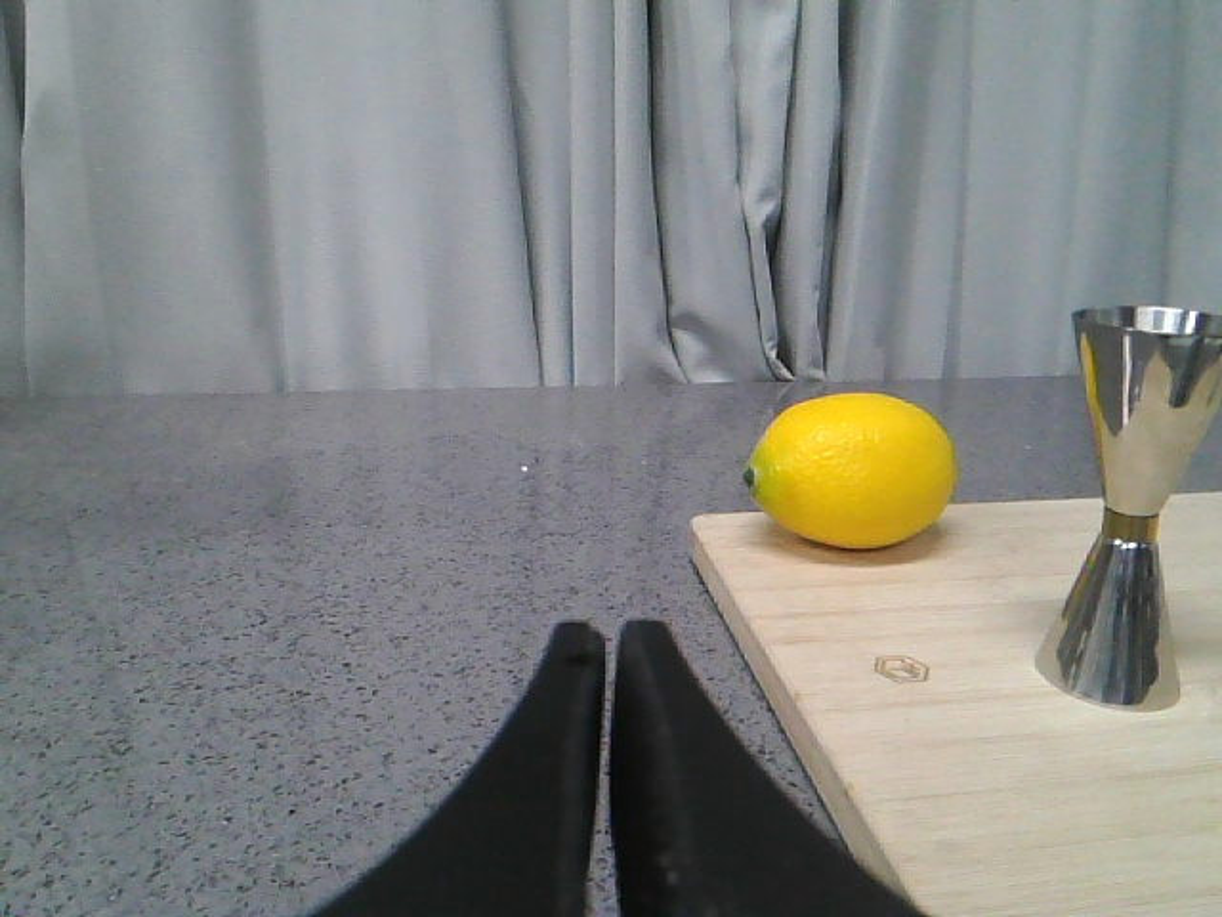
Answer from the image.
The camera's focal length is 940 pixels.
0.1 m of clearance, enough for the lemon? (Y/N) Y.
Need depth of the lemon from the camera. 0.365 m.
